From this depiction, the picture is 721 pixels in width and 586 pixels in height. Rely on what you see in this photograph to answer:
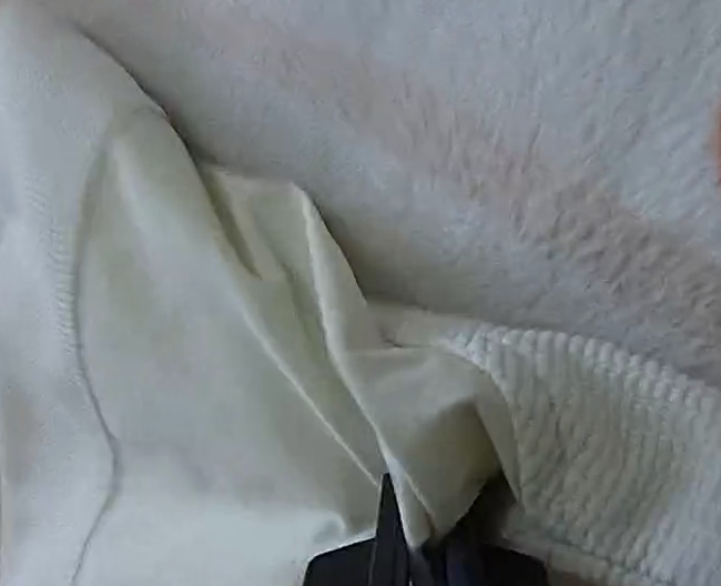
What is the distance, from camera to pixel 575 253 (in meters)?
0.117

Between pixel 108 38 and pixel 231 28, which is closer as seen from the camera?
pixel 231 28

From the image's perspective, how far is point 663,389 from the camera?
0.310 feet

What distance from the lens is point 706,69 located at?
99 mm

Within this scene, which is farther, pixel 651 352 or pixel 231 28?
pixel 231 28

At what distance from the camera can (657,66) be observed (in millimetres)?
104

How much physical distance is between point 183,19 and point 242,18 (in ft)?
0.090

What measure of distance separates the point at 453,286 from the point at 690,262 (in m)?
0.047

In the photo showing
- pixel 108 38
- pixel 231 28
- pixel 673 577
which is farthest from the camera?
pixel 108 38

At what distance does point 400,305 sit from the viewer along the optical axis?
0.139m

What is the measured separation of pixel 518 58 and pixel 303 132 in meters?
0.057

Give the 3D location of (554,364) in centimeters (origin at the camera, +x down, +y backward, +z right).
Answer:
(1.1, -10.0, 2.9)

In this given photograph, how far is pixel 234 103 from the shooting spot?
17.2 centimetres

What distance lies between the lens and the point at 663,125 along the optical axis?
105 mm

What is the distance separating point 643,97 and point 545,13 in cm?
2.5

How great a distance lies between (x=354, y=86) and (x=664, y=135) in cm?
6.9

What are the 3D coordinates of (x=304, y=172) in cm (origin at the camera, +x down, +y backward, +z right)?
(-2.8, -15.8, -1.3)

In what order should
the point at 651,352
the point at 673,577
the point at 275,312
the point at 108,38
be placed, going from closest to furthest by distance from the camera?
the point at 673,577 < the point at 651,352 < the point at 275,312 < the point at 108,38

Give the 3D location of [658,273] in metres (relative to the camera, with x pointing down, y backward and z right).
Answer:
(-0.004, -0.108, 0.050)

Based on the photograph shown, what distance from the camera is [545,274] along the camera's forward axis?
121 millimetres

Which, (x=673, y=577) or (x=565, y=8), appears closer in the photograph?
(x=673, y=577)

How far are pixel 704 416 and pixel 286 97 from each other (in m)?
0.117

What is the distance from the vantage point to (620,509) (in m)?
0.093
